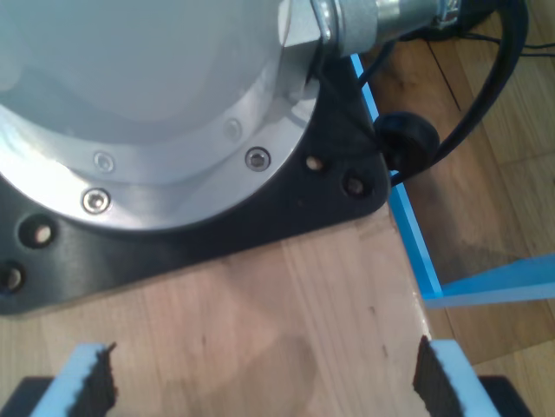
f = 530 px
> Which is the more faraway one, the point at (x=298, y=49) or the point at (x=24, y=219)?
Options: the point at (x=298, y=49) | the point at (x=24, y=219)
the point at (x=24, y=219)
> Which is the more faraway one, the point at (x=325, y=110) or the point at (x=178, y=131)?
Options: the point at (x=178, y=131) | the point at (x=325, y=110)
the point at (x=325, y=110)
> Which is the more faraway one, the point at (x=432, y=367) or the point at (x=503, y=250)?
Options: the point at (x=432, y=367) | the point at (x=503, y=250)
the point at (x=503, y=250)
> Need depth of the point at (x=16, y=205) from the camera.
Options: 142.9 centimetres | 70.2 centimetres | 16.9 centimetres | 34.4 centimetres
16.9 centimetres
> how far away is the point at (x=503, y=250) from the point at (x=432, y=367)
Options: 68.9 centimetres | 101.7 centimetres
101.7 centimetres
